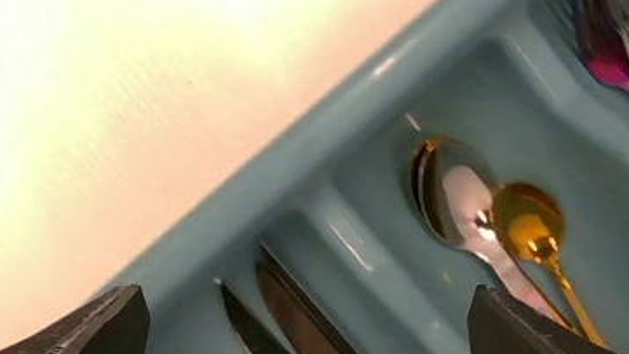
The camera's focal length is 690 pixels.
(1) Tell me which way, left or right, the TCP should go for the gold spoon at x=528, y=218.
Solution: right
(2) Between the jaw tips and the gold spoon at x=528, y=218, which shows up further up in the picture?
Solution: the gold spoon at x=528, y=218
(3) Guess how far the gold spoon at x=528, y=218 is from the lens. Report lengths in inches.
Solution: 13.8 in
